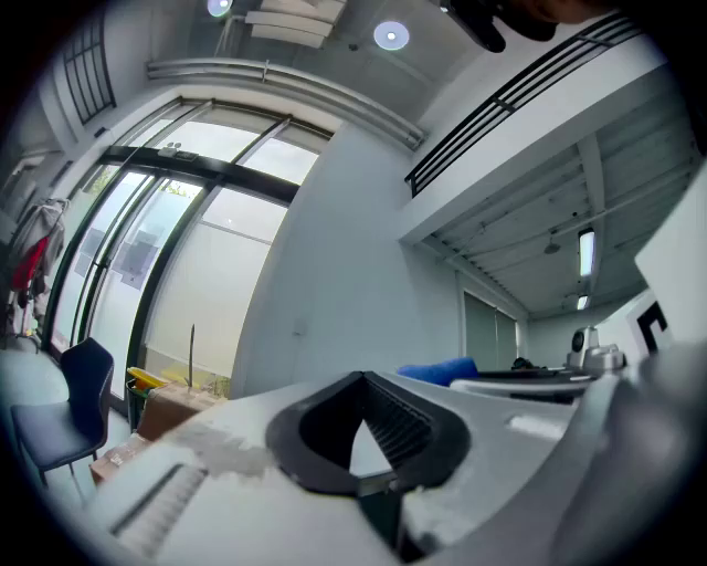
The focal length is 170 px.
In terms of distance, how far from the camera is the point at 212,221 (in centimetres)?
120.4

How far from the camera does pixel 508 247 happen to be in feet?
5.544

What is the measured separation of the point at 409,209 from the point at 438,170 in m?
0.737

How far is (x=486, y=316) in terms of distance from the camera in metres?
2.565

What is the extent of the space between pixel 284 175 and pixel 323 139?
1.295 m

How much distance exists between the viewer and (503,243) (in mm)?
1681

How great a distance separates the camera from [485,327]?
246.7 centimetres

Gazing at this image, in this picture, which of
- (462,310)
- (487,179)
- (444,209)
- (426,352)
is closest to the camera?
(487,179)

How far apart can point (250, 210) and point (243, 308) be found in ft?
3.208

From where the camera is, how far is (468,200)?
112.0 cm

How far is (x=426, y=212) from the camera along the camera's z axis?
1.405 metres

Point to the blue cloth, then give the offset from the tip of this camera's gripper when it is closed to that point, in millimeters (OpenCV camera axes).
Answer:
(440, 371), offset (70, 28, 33)

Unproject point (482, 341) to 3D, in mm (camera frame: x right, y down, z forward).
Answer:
(2035, 871, 2340)

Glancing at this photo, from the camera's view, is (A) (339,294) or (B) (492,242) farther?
(B) (492,242)

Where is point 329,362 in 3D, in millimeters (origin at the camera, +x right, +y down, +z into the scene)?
(-206, 514, 1101)

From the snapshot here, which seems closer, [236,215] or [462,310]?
[236,215]

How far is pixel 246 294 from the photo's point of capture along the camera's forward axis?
1.210 m

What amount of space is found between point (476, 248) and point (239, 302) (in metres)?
2.677
